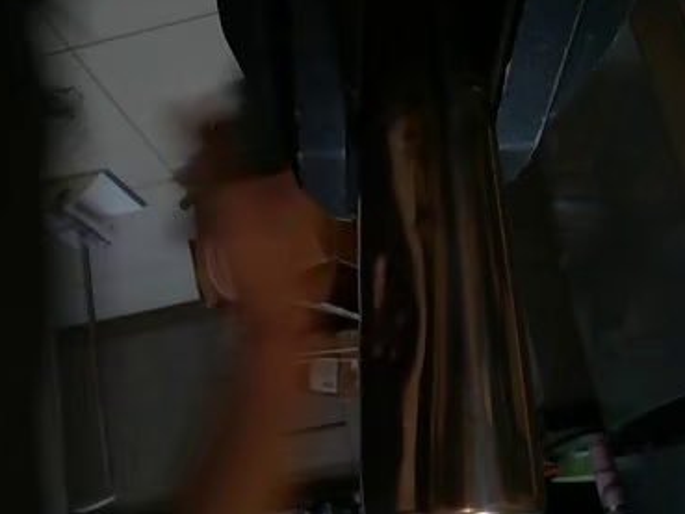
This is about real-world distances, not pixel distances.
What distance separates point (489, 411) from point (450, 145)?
0.086 feet

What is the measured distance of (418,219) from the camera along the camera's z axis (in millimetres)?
72

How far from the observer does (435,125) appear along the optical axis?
2.89 inches

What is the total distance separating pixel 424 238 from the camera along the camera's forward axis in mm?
71

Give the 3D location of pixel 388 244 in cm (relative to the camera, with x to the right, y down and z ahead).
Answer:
(0.5, -0.1, 7.2)

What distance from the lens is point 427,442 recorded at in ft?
0.225

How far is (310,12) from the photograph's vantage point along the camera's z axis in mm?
68

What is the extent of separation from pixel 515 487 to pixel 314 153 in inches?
1.63

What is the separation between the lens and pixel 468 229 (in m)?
0.072

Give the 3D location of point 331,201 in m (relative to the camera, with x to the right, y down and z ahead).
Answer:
(-0.001, -0.007, 0.089)

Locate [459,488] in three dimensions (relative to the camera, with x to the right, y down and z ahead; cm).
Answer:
(1.1, 2.2, 6.8)

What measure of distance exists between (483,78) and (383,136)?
0.012 meters

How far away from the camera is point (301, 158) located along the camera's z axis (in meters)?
0.084

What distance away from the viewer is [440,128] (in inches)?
2.89

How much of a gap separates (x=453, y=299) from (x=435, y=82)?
2.2 cm

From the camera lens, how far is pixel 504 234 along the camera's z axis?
75 millimetres
